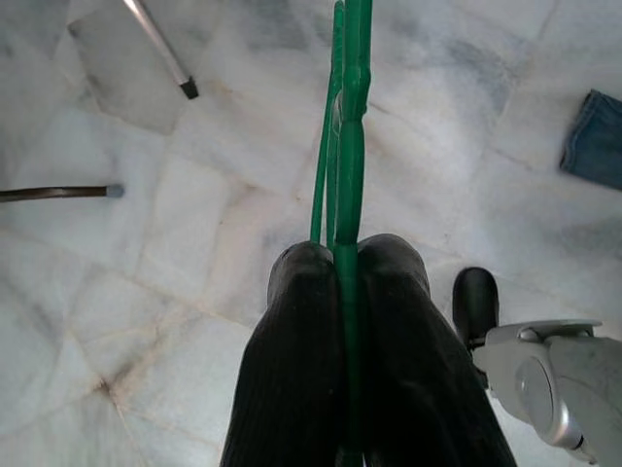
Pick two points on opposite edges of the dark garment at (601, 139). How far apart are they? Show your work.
Real size ≈ 13.1 cm
Endpoints: (589, 180), (614, 98)
Size in pixels = sqrt((614 - 589)^2 + (180 - 98)^2) = 86 px
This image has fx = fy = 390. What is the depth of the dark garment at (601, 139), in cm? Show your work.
Distance = focal length * real size / size in pixels = 390 * 13.1 / 86 = 59.4 cm
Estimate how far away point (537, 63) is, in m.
0.617
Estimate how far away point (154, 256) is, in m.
0.726
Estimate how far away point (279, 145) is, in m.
0.684
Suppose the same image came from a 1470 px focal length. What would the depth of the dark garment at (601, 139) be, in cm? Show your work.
Distance = focal length * real size / size in pixels = 1470 * 13.1 / 86 = 223.9 cm
